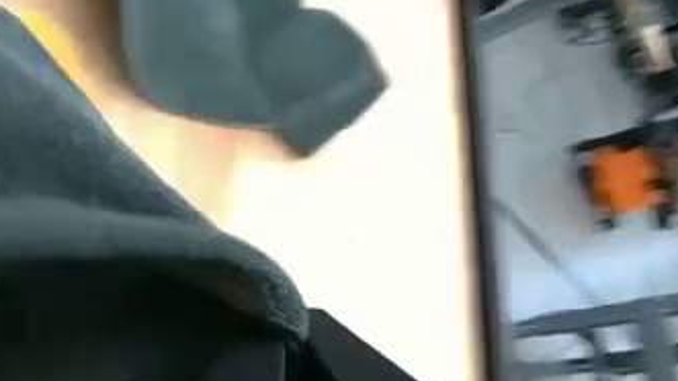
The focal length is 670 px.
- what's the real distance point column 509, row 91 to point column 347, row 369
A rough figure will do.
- Around 401 cm, point to point.
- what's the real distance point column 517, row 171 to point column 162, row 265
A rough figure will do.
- Around 366 cm, point to point.
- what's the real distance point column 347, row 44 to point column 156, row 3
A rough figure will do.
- Around 13 cm, point to point.
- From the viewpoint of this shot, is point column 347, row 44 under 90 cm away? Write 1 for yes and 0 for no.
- 1
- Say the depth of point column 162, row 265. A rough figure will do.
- It's about 10 cm away.
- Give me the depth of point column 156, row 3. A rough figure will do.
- 32 cm or so.
